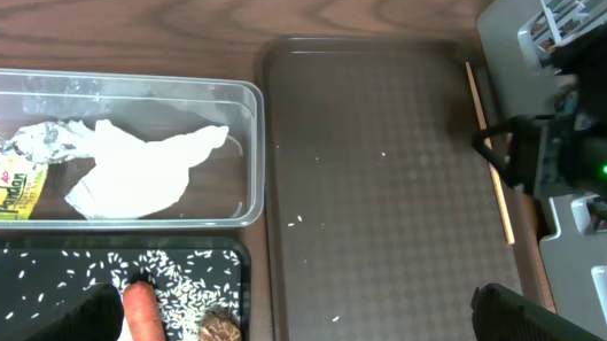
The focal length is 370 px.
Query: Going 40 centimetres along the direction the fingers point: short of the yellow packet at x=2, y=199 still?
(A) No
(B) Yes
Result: (A)
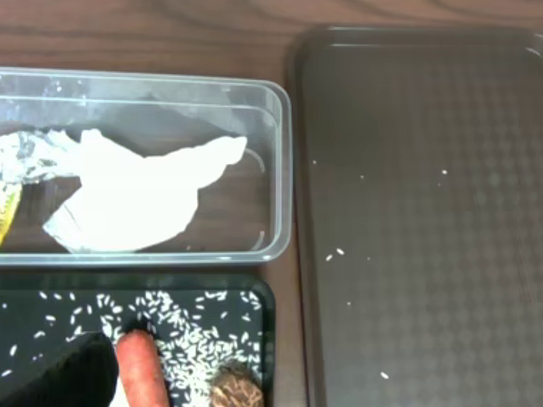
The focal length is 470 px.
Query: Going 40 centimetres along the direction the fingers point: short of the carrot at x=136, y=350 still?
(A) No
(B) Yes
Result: (A)
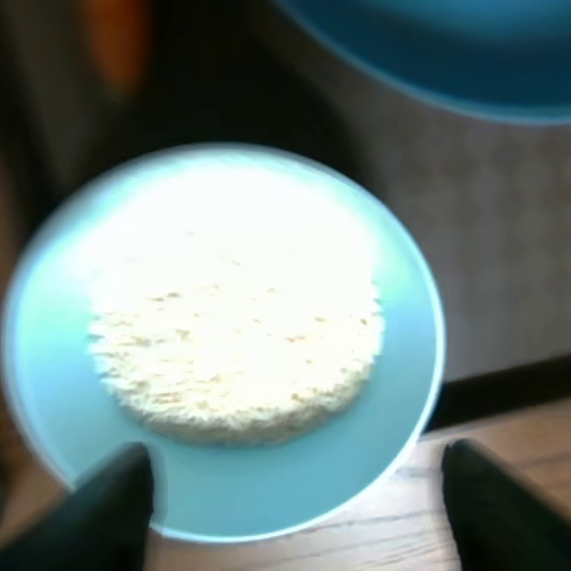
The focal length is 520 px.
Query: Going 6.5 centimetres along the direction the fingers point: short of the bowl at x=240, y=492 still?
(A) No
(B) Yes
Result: (A)
